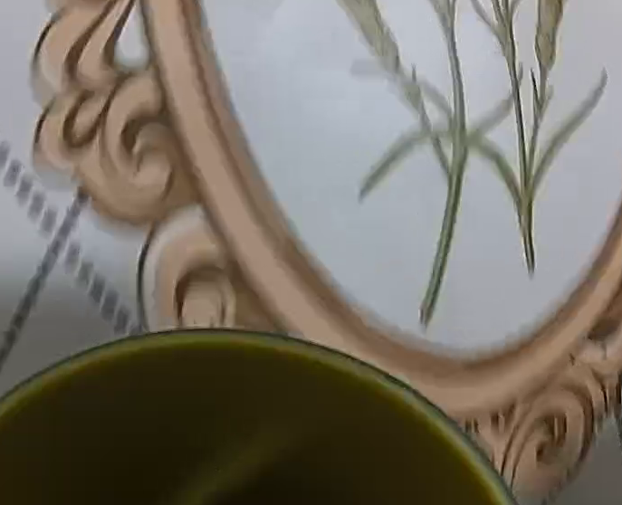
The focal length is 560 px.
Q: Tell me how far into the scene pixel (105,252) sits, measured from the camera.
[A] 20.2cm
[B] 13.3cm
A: [B]
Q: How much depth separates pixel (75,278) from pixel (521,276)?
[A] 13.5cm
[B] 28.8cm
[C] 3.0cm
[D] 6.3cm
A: [C]
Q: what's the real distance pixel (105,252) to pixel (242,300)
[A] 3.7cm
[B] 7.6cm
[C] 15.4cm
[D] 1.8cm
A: [A]
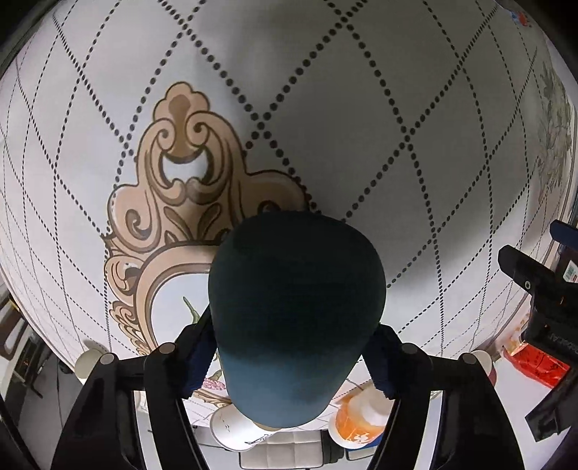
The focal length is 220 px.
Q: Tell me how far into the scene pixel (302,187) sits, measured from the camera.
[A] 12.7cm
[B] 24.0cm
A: [A]
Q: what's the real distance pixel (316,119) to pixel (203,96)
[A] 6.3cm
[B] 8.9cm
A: [A]
